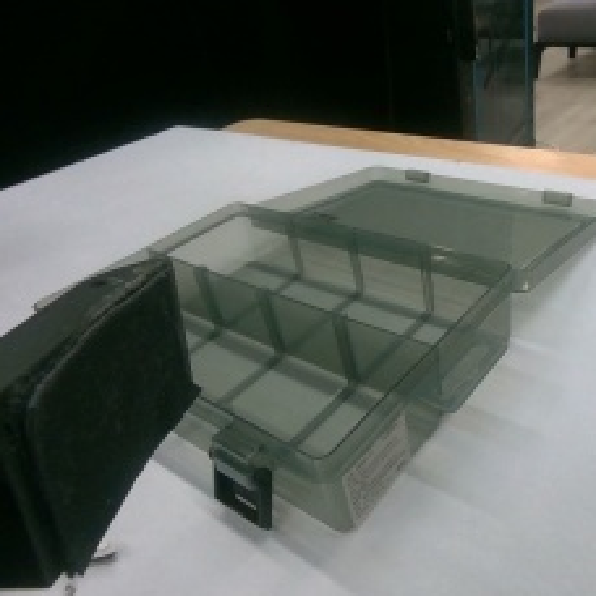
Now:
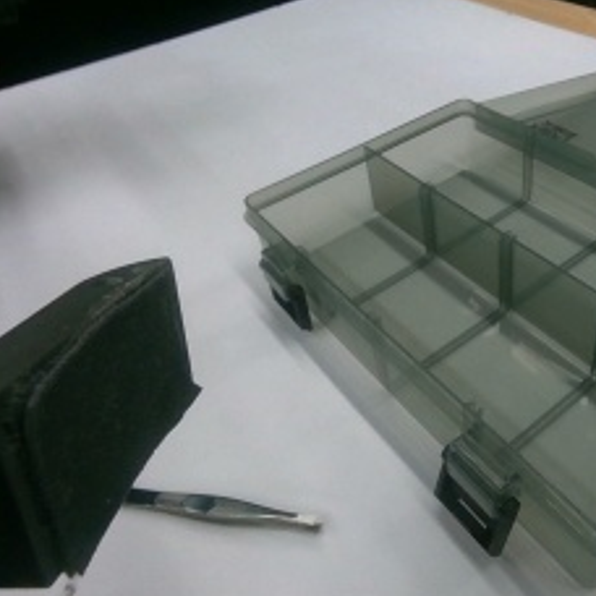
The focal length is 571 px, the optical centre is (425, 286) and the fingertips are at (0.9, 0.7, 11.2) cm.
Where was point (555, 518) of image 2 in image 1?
[294, 469]
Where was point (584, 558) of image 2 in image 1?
[326, 498]
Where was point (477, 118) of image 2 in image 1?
[252, 217]
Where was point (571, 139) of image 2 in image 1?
[331, 221]
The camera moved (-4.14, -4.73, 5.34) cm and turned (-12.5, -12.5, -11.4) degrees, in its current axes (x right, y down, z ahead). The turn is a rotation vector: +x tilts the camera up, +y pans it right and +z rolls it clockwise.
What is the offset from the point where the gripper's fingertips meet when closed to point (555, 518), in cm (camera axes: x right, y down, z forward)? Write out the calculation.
Match in image 1: (294, 469)
Lens distortion: small
With the camera's turn undone = (294, 469) rotated by (12.5, 12.5, 11.4) degrees = (404, 321)
Disparity in y = 321 - 518 = -197 px
Pixels from centre = 321 - 286 = 35 px
Depth = (focal length · move down - pixels from centre · move ahead) / disparity = (571 · (-4.73) - 35 · 5.34) / (-197) = (-2700.83 - 186.9) / (-197) = -2887.73 / (-197) = 14.7 cm
Right of the camera = (x - centre x) · depth / focal length = (555 - 425) · 14.7 / 571 = 3.3 cm
Down from the camera = (y - centre y) · depth / focal length = (518 - 286) · 14.7 / 571 = 6.0 cm
From the fingertips = (right, down, depth) - fingertips = (3.3, 6.0, 14.7) - (0.9, 0.7, 11.2) = (2.4, 5.3, 3.5) cm
Would closing now pinch that exact spot? no
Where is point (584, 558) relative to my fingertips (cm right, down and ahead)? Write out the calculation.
Match in image 1: (326, 498)
Lens distortion: small
With the camera's turn undone = (326, 498) rotated by (12.5, 12.5, 11.4) degrees = (428, 353)
Disparity in y = 353 - 558 = -205 px
Pixels from centre = 353 - 286 = 67 px
Depth = (focal length · move down - pixels from centre · move ahead) / disparity = (571 · (-4.73) - 67 · 5.34) / (-205) = (-2700.83 - 357.78) / (-205) = -3058.61 / (-205) = 14.9 cm
Right of the camera = (x - centre x) · depth / focal length = (584 - 425) · 14.9 / 571 = 4.1 cm
Down from the camera = (y - centre y) · depth / focal length = (558 - 286) · 14.9 / 571 = 7.1 cm
From the fingertips = (right, down, depth) - fingertips = (4.1, 7.1, 14.9) - (0.9, 0.7, 11.2) = (3.2, 6.4, 3.7) cm
Would closing now pinch that exact spot? no
